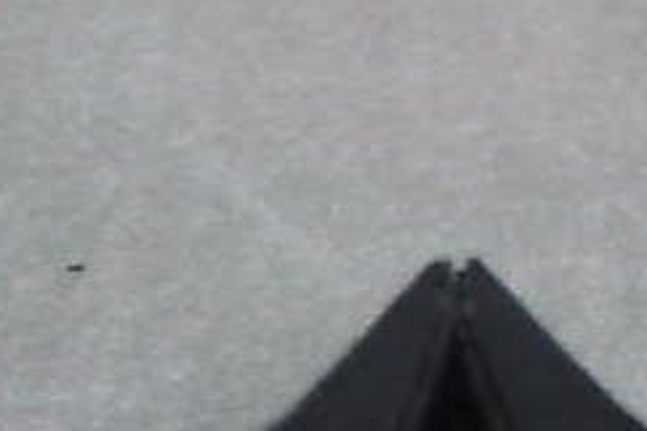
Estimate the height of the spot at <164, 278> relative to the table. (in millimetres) 0 mm
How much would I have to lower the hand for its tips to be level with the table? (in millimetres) 106 mm
